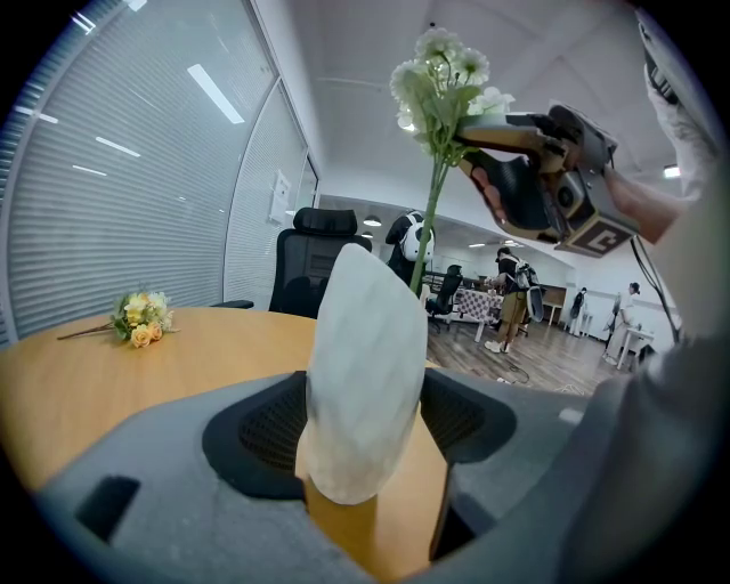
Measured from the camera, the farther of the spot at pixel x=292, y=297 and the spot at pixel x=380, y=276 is the spot at pixel x=292, y=297.
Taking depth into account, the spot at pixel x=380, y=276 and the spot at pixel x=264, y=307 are 74.7 inches apart.
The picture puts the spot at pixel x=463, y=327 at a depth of 123.9 inches.
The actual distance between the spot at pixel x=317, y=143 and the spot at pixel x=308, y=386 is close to 123.4 inches.
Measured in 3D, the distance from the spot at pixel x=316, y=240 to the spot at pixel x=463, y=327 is 131.1 inches.
